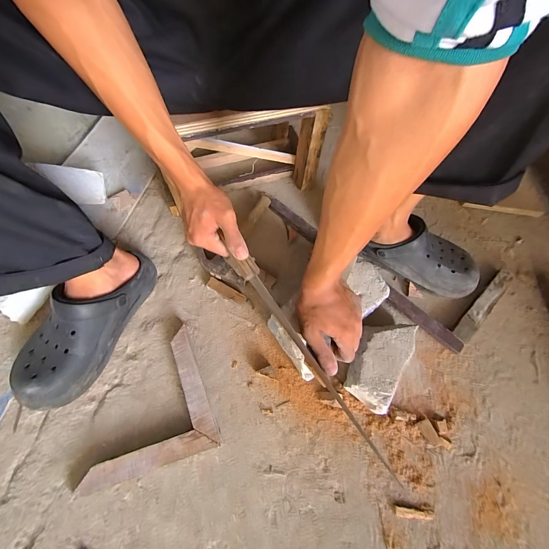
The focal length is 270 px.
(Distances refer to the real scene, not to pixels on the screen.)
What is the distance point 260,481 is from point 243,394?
117 mm

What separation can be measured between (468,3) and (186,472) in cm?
52.0

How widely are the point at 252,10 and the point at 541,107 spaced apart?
333 millimetres

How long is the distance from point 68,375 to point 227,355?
0.23 metres

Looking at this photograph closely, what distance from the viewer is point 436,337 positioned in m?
0.47

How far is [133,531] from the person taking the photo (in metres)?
0.35

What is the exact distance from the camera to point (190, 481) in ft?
1.25

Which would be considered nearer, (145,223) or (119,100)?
(119,100)

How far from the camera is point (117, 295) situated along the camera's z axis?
16.93 inches

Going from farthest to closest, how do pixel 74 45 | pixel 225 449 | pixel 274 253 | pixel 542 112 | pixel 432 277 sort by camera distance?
pixel 274 253
pixel 432 277
pixel 225 449
pixel 542 112
pixel 74 45

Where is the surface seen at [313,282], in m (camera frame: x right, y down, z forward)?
(0.048, 0.010, 0.334)

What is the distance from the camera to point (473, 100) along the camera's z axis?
0.515 ft

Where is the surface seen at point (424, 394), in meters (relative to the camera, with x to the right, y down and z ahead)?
(0.252, 0.202, 0.451)

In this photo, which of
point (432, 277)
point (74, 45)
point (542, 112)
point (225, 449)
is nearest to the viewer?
point (74, 45)

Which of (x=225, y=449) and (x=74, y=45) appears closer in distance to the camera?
(x=74, y=45)

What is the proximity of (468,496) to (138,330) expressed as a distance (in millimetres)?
575

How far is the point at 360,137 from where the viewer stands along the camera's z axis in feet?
0.63

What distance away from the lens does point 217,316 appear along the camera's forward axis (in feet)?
1.64

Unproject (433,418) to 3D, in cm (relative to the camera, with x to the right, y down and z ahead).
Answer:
(25.2, 22.9, 42.7)

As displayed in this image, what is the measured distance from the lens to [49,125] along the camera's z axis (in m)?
0.64

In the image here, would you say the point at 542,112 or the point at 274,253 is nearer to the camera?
the point at 542,112

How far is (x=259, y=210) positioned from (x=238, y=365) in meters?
0.32

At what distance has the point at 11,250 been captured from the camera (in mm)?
324
